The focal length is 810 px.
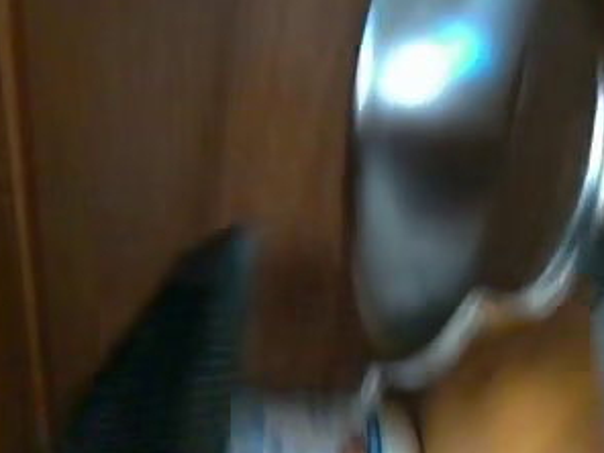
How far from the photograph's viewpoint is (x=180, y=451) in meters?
0.079

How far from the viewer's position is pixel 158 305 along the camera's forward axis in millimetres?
95

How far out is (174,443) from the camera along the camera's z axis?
0.079 metres

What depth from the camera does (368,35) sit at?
0.232 metres
